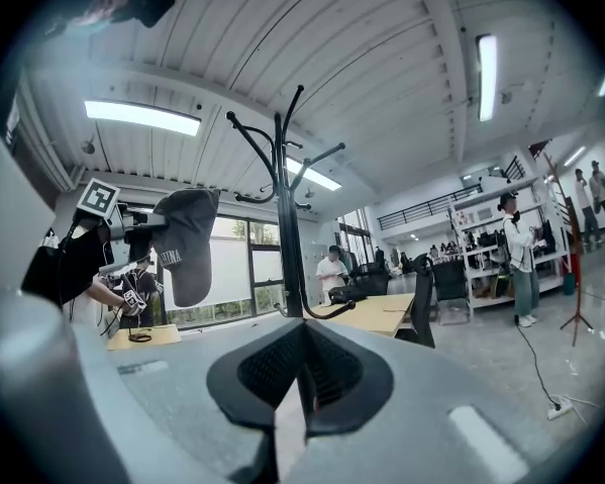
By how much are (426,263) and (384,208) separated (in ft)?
14.211

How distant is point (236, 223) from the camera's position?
10.438ft

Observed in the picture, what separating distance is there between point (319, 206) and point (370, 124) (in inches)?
97.37

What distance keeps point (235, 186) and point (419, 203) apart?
5.165m

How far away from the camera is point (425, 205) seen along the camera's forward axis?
3.932m

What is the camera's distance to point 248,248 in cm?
325.4

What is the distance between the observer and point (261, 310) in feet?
10.308

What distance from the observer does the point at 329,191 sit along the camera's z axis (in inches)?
125.57

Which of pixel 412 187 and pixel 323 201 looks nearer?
pixel 412 187

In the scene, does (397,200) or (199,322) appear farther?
(397,200)

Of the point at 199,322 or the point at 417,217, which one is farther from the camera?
the point at 417,217

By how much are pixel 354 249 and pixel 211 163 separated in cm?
454.5

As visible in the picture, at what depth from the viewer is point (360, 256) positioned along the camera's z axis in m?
4.887

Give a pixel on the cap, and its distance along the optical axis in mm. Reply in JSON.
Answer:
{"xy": [188, 242], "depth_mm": 291}

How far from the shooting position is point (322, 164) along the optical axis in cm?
230.3

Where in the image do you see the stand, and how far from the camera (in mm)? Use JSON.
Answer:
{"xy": [288, 214], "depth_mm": 379}

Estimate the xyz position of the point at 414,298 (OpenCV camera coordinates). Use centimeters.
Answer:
(97.8, 49.6, 110.0)

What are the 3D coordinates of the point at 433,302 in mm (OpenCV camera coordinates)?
(2381, 1105, 2126)

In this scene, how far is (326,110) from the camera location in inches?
56.01
